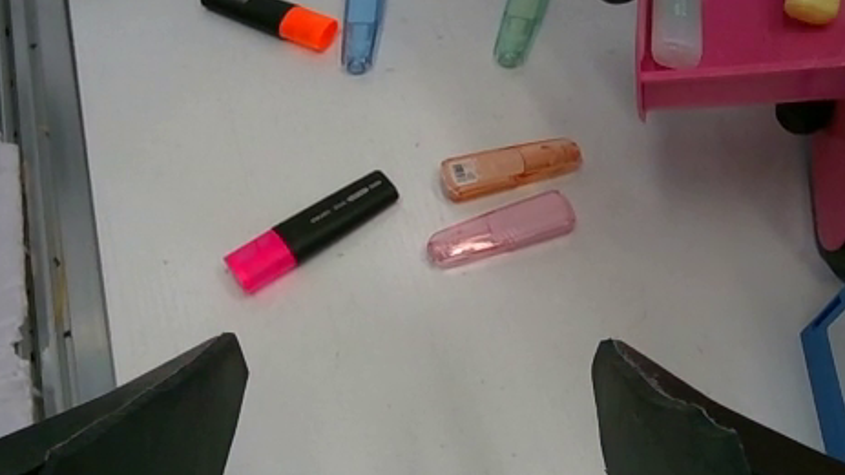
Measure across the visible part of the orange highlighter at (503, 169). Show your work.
True span ≈ 8.6 cm
Opposite edges: (441, 182), (581, 154)
Span in the image = √((581 - 441)² + (182 - 154)²) = 143 px
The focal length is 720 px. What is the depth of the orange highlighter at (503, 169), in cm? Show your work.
Depth = focal length · true span / span in the image = 720 · 8.6 / 143 = 43.3 cm
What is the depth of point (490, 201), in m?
0.42
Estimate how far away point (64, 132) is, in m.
0.47
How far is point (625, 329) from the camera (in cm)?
38.3
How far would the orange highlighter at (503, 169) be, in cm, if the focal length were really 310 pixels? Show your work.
Depth = focal length · true span / span in the image = 310 · 8.6 / 143 = 18.6 cm
